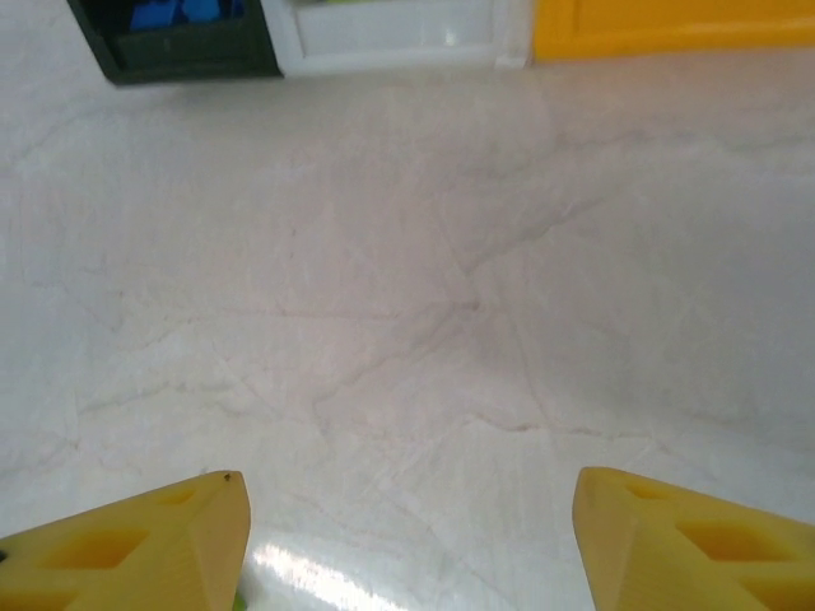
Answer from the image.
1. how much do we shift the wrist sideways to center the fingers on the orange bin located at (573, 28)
62 mm to the right
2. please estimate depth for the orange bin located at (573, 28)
186 mm
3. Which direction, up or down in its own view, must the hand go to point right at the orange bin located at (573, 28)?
Up
